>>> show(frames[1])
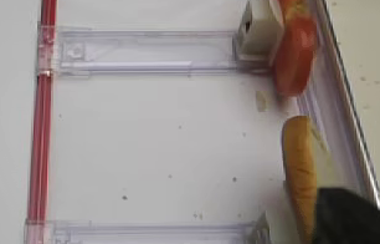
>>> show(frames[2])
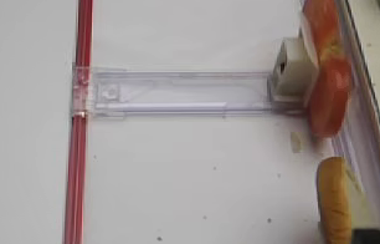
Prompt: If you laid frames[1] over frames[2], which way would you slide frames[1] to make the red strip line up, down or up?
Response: Down.

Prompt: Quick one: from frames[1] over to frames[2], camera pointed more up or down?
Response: Up.

